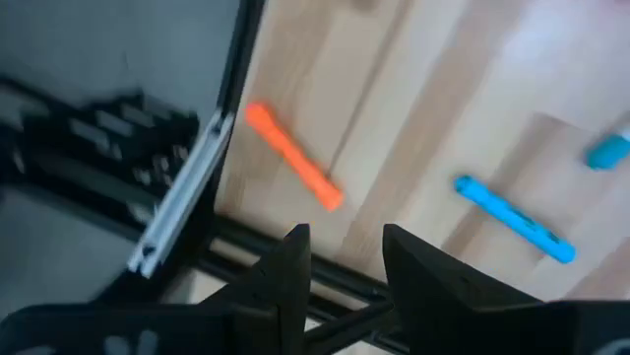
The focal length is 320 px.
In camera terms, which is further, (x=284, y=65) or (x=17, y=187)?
(x=17, y=187)

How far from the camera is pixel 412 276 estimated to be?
0.079 meters

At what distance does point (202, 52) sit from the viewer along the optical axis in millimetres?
273

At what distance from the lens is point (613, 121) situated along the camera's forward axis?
9.41 inches

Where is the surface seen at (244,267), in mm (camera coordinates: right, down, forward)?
(-78, 95, 345)

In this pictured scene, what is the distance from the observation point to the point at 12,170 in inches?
13.44

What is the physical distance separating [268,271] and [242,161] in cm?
25.1

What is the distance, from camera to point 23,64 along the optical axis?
0.312 meters

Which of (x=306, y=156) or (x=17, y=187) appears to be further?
(x=17, y=187)

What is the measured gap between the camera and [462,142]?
0.266 m

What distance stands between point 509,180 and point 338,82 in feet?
0.553

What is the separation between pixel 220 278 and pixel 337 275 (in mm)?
129

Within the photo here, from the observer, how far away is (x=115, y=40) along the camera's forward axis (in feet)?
0.933

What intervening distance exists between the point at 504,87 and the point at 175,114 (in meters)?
0.284

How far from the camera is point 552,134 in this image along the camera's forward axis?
250mm

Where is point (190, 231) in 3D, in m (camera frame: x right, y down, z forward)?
(-0.127, 0.052, 0.323)

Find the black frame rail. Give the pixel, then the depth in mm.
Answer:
(203,209), 333 mm
